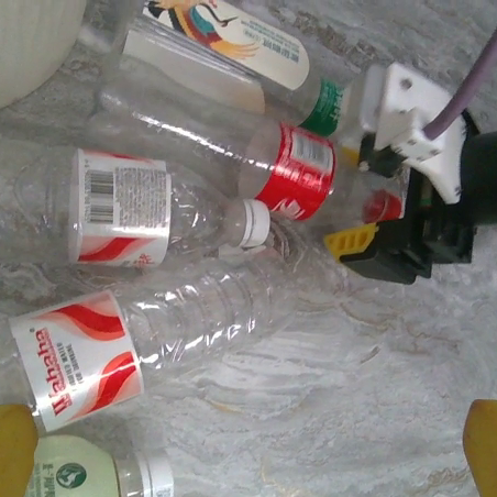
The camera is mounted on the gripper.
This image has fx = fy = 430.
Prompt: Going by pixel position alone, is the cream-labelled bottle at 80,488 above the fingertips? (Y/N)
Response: N.

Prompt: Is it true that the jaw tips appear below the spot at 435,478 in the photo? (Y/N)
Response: N.

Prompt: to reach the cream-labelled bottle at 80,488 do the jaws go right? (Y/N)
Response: N.

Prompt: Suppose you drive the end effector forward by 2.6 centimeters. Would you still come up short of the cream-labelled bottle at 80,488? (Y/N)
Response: Y.

